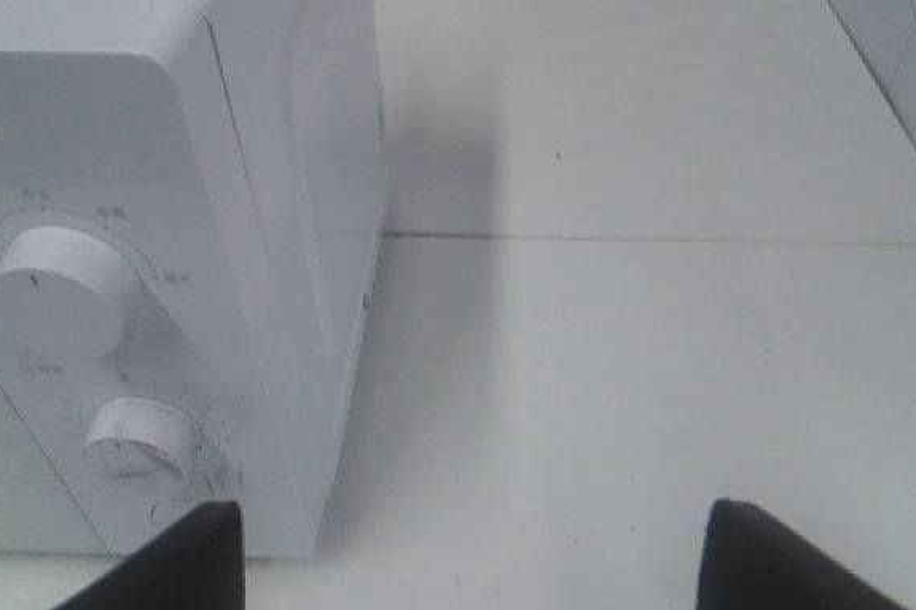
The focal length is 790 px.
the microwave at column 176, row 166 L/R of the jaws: Left.
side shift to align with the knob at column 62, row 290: 111 mm to the left.
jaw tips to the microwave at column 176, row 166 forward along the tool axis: 115 mm.
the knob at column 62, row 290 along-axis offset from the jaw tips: 114 mm.
